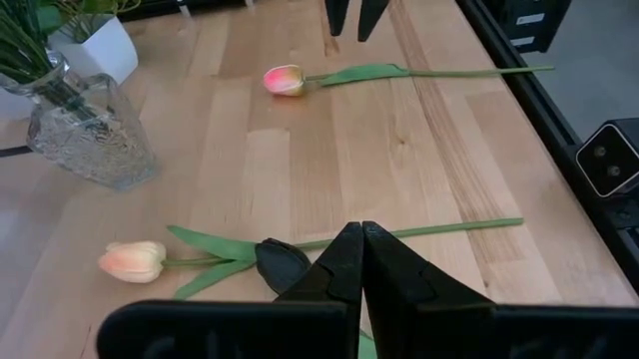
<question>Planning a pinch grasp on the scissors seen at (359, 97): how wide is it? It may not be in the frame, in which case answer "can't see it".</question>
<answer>can't see it</answer>
<question>What's the physical length of the peach tulip seen at (132, 259)? It may not be in the frame, in which case answer "can't see it".</question>
<answer>5.2 cm.</answer>
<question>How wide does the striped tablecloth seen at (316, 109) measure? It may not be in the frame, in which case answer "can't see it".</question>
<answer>can't see it</answer>
